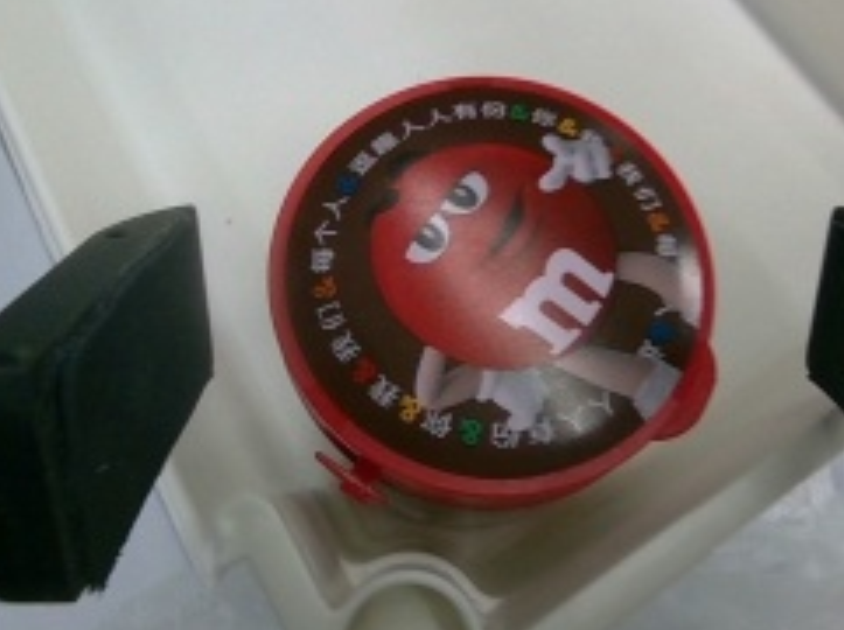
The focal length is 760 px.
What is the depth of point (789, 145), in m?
0.21
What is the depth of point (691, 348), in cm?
10.6
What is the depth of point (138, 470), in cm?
7.4
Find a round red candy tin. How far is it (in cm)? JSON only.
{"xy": [492, 281], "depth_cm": 10.6}
